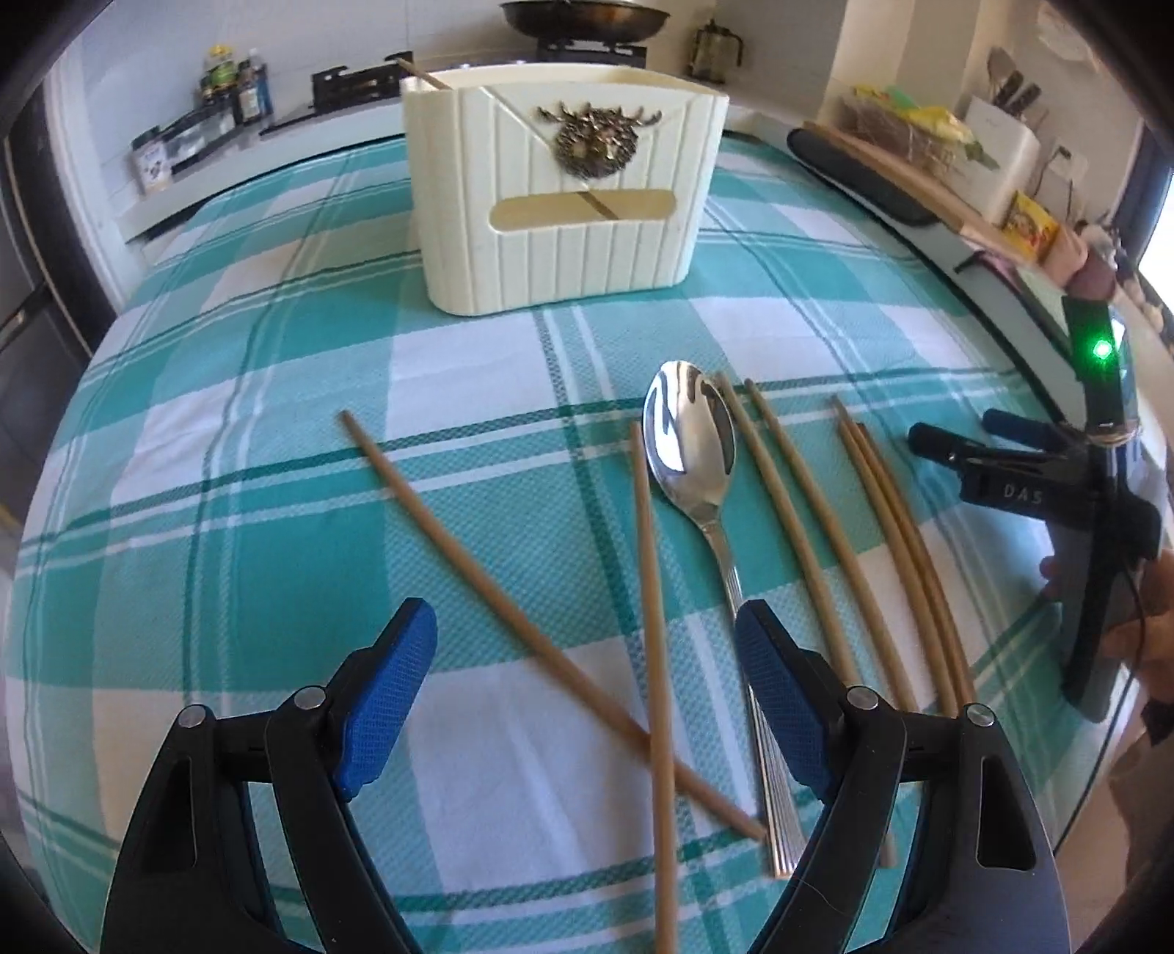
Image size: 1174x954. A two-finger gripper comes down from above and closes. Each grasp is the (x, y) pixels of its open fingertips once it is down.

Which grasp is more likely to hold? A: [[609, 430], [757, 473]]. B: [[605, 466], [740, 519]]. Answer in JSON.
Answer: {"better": "A", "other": "slips"}

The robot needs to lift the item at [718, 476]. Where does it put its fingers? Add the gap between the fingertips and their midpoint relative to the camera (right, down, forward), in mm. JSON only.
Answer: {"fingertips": [[611, 423], [757, 462]], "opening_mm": 63, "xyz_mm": [42, -18, 182]}

